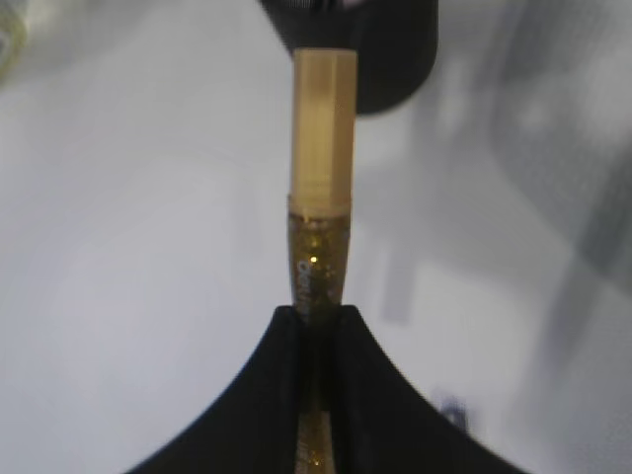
Estimate depth: the gold glitter colored glue @ [321, 148].

around 9.5 centimetres

In terms of distance to the camera, which is greater: the spot at pixel [180, 255] or the spot at pixel [350, 457]?

the spot at pixel [180, 255]

Quick one: depth of the spot at pixel [83, 101]?

around 31.2 centimetres

What's the difference between how far the spot at pixel [419, 152] is and how far the spot at pixel [325, 197] is from the camera?

around 16.0 centimetres

What is the true 3D distance from the gold glitter colored glue @ [321, 148] to the spot at pixel [390, 288]?

around 17.1 centimetres

what depth is the spot at pixel [390, 288] at

around 25.4 centimetres

i need the depth for the spot at pixel [278, 110]

around 27.8 centimetres

